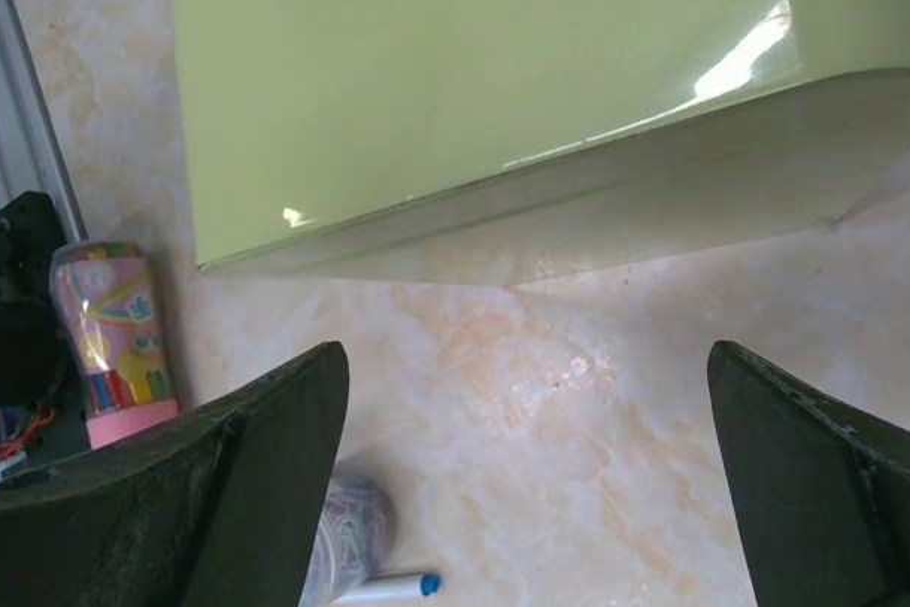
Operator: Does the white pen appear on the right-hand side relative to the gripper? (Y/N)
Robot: N.
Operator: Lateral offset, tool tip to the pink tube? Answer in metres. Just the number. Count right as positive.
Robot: -0.225
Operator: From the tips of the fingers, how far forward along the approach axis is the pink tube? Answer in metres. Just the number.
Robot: 0.108
